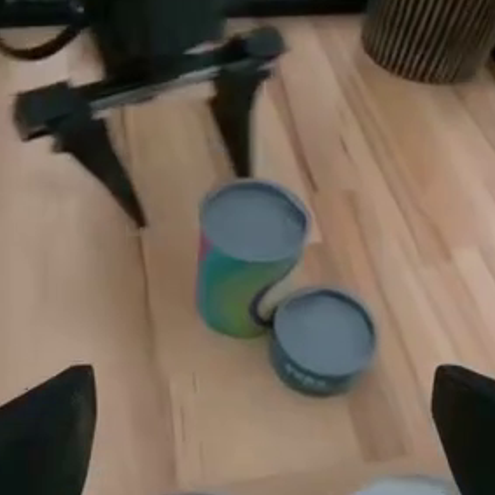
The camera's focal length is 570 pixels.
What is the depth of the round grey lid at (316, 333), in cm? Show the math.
Physical size ≈ 6.3 cm
Edges: (275, 333), (373, 333)
Apparent size = 373 − 275 = 98 px
Distance = focal length × physical size ÷ apparent size = 570 × 6.3 ÷ 98 = 36.6 cm
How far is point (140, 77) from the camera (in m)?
0.351
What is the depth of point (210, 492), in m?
0.321
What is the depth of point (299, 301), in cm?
36.4
